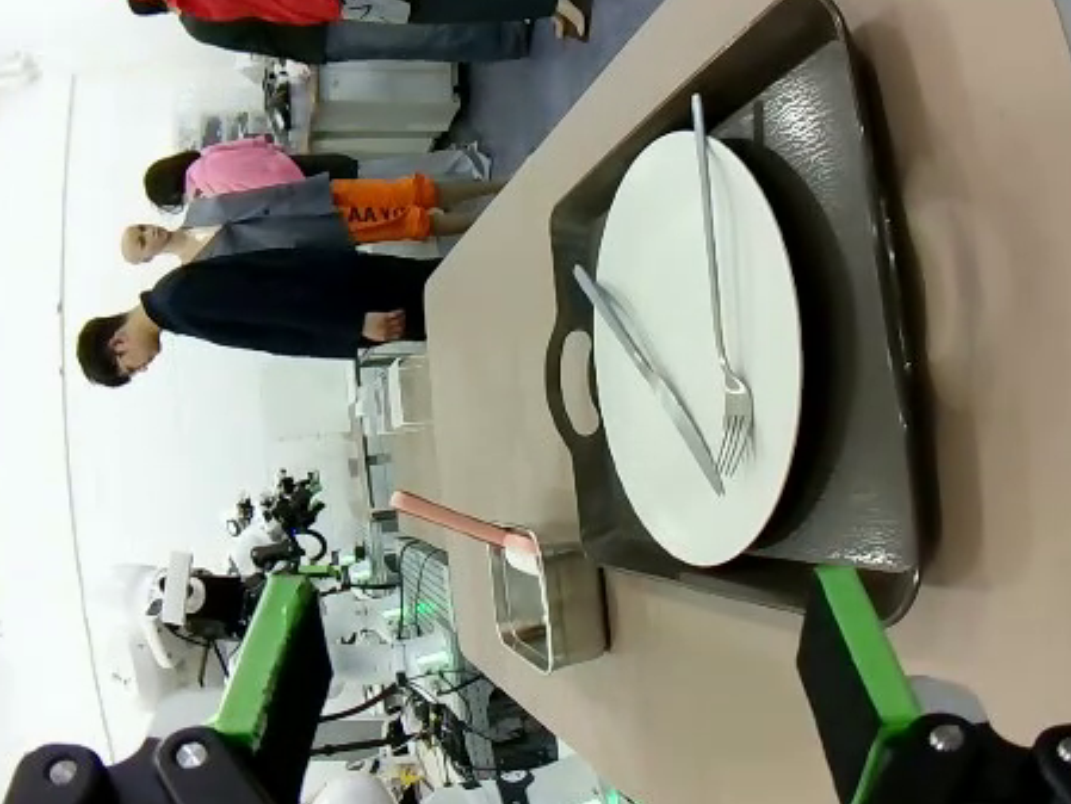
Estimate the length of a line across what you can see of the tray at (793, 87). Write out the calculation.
True size ~ 29.8 cm
Opposite edges: (708, 63), (754, 600)
Apparent size = sqrt((754 - 708)**2 + (600 - 63)**2) = 539 px
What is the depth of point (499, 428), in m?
0.987
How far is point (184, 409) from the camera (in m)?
4.693
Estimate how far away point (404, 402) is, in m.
2.268
